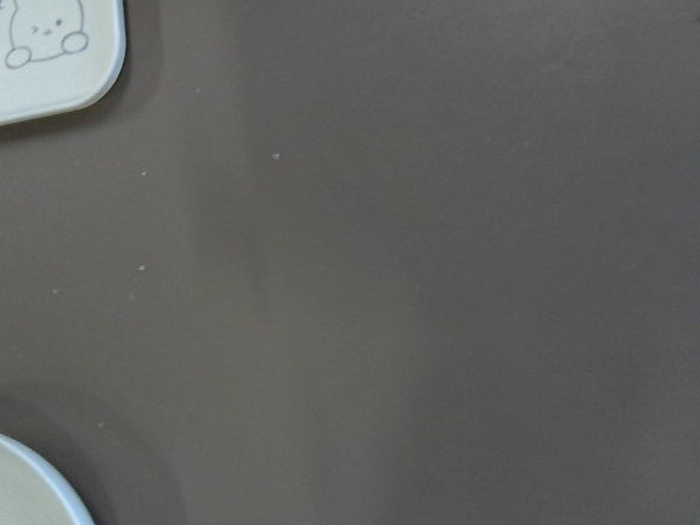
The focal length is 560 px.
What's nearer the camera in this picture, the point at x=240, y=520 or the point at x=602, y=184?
The point at x=602, y=184.
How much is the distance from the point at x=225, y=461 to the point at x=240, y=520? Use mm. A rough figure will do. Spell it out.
Thirty-one millimetres.
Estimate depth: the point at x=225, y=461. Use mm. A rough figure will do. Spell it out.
Two hundred ninety-seven millimetres.
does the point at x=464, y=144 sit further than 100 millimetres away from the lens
Yep.
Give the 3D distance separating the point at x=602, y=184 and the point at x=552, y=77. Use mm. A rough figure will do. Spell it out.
Fifty-four millimetres.
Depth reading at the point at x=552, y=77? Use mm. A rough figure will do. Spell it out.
Two hundred fifty-five millimetres.
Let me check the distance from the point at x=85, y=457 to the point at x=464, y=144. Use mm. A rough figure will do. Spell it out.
Two hundred sixty-eight millimetres.
